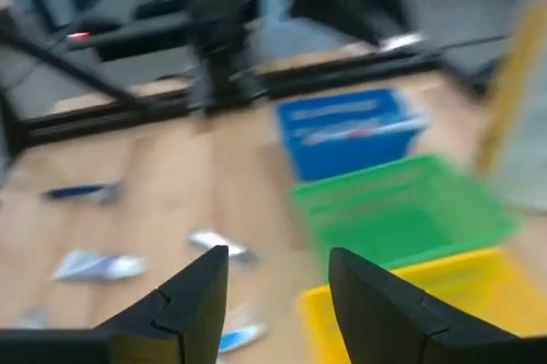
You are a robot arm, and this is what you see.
Question: Looking at the fingertips, which is closer: the yellow bin at [475, 279] or the blue bin at [370, 109]? Answer in JSON.
Answer: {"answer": "yellow bin"}

